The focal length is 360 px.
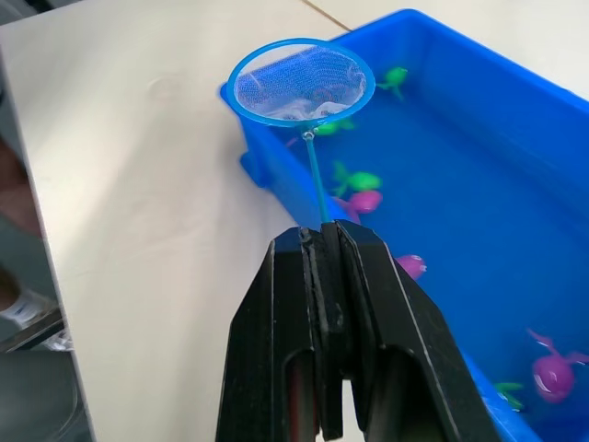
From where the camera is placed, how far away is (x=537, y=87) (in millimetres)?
235

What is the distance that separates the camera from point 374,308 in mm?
61

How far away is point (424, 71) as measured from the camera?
29.7cm

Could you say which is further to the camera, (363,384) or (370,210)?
(370,210)

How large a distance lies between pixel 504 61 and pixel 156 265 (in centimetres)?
28.6

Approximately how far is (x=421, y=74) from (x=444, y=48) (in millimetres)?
29

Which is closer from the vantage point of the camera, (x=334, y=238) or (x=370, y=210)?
(x=334, y=238)

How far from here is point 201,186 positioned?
0.982 feet

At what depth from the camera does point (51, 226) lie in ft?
0.936

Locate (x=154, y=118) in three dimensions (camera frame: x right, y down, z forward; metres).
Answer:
(-0.135, -0.096, 0.345)

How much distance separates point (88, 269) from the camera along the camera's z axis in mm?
262

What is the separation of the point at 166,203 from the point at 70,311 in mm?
102

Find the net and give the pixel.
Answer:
[302, 81]

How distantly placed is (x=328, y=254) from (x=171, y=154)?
27.6cm

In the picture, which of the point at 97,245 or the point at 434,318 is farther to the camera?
the point at 97,245

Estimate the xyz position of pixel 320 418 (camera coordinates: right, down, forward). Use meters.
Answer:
(0.005, 0.036, 0.065)

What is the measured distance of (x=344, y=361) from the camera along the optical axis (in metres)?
0.064

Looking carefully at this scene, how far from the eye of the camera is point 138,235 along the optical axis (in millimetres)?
278
